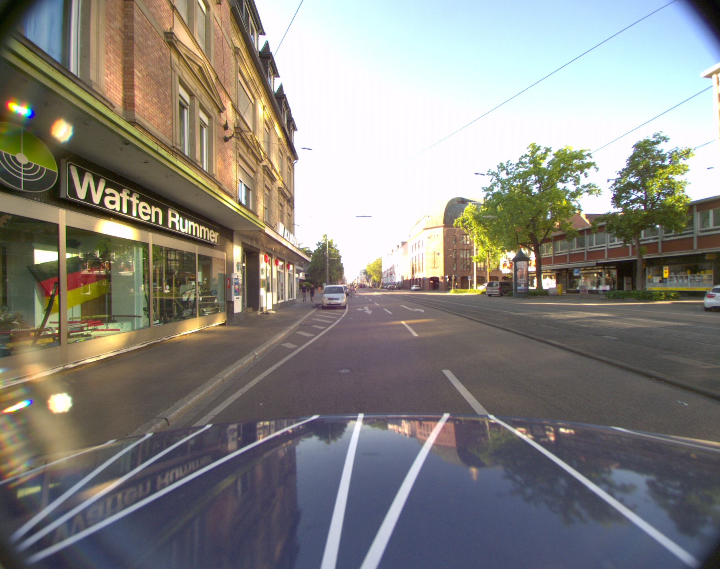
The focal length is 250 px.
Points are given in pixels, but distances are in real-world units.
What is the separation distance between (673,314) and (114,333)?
2244 cm

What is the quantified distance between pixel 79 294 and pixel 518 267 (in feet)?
106

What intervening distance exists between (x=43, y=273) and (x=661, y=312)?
24.0m

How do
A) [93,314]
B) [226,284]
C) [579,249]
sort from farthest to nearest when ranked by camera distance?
[579,249] → [226,284] → [93,314]

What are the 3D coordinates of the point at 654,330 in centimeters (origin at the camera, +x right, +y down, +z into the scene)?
(909, 134, 783)

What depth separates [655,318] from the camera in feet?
37.0

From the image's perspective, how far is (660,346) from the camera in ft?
19.5

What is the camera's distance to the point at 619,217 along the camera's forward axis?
20449mm

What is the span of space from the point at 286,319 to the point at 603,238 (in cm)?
3520

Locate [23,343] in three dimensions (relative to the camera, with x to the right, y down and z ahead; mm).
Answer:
(-5245, 871, 3927)

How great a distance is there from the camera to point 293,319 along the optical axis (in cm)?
1212

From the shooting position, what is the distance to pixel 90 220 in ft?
14.7

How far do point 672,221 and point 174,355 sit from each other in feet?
104

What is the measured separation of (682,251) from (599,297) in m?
6.71

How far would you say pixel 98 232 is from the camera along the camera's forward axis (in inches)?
182

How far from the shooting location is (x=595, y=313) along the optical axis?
13.3 metres

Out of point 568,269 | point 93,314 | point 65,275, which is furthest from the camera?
point 568,269

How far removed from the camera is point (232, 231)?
9.37 meters

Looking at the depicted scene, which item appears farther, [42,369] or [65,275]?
[65,275]

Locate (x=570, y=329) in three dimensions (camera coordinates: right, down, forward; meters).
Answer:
(6.83, 1.36, 8.27)

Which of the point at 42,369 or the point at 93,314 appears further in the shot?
the point at 93,314

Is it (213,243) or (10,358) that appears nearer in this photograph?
(10,358)

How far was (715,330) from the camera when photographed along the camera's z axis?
788 centimetres
